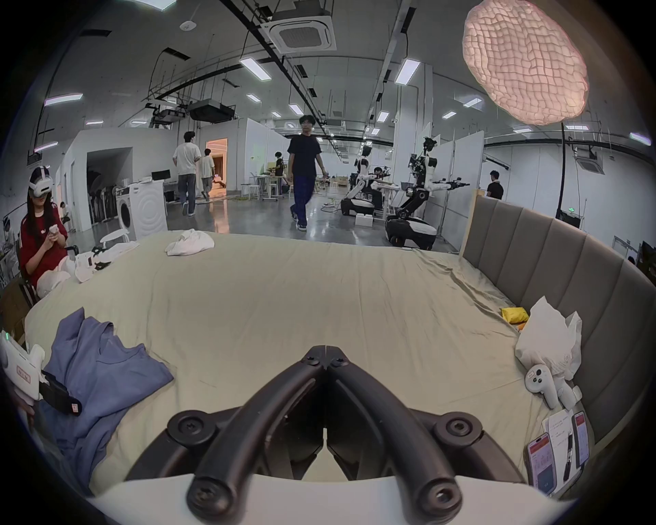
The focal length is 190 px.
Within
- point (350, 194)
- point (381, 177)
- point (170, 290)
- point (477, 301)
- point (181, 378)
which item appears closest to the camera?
point (181, 378)

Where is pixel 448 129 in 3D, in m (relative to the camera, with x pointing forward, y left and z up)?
(4.767, -4.135, 4.577)

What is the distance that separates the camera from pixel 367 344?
0.377m

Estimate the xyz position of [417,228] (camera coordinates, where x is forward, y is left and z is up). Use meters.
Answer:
(2.311, -1.154, 0.448)

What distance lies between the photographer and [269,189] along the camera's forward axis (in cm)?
548.6

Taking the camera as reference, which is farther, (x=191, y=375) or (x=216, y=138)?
(x=216, y=138)

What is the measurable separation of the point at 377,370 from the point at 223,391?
10.76 inches

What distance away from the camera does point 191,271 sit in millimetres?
571

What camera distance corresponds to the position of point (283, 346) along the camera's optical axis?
14.05 inches

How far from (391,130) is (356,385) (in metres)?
7.417

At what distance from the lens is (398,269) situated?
28.13 inches

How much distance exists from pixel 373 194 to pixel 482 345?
3.978 meters

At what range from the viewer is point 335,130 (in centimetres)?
592.3

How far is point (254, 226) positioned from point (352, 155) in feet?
15.199

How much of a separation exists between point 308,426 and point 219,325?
0.390m

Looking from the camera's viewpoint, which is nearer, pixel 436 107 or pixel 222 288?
pixel 222 288

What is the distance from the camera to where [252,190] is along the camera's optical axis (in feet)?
19.023

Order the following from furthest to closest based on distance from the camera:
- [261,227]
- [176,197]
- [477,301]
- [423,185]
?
[176,197], [261,227], [423,185], [477,301]

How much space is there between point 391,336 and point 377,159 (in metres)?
6.538

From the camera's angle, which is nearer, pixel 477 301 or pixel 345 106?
pixel 477 301

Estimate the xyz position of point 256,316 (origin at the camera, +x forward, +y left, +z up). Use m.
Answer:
(0.425, 0.169, -0.126)

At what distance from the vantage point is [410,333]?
1.334ft

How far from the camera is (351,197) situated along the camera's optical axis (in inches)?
156.30
